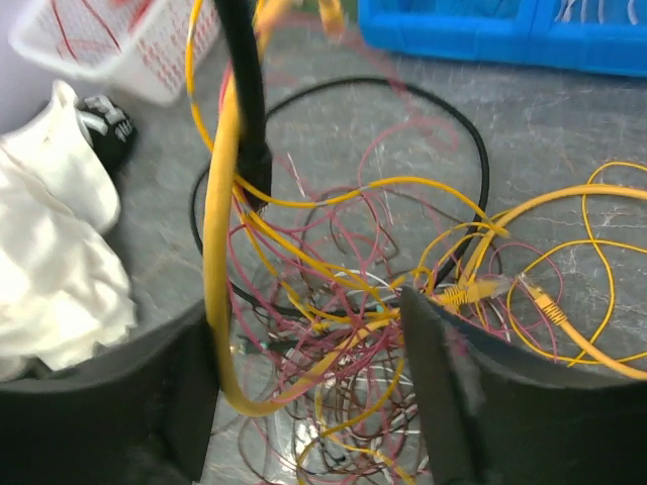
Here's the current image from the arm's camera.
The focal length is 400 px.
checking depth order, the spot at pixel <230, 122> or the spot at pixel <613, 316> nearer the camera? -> The spot at pixel <230, 122>
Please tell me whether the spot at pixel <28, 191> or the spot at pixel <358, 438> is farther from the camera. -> The spot at pixel <28, 191>
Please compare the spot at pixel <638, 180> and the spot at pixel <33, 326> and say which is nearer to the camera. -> The spot at pixel <638, 180>
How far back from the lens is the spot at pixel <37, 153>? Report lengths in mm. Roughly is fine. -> 478 mm
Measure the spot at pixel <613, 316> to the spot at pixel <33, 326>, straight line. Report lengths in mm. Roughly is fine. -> 493 mm
